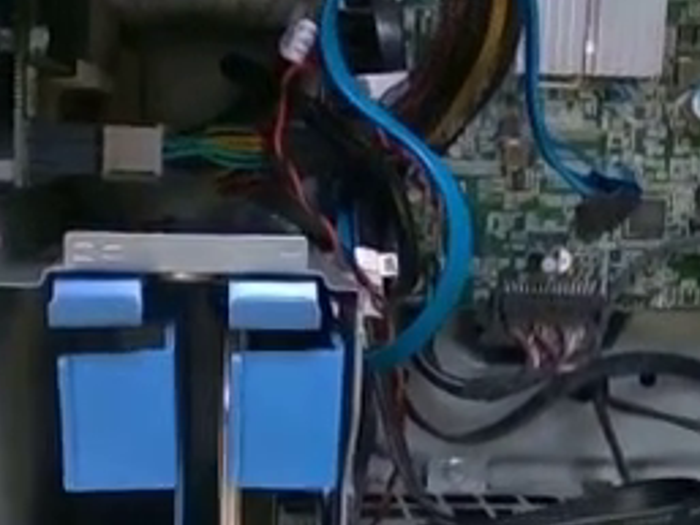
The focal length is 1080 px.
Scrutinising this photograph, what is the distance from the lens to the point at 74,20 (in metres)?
0.216

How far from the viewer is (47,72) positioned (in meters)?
0.211

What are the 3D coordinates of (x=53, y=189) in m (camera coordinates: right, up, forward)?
(-0.063, 0.016, 0.224)

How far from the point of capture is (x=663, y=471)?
36.6 centimetres

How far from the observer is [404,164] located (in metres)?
0.258

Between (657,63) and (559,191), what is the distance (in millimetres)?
46

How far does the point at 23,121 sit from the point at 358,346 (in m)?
0.076

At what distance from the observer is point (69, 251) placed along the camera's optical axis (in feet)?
0.625

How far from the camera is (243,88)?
31.7 centimetres

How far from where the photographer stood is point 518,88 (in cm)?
33.4

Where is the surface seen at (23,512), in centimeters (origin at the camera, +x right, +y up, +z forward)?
(-7.6, -5.9, 24.2)

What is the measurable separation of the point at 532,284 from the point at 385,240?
7.7 centimetres

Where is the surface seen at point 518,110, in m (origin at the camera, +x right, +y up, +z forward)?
(0.050, 0.046, 0.335)

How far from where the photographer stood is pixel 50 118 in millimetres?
215

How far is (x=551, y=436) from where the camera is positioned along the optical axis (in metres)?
0.361
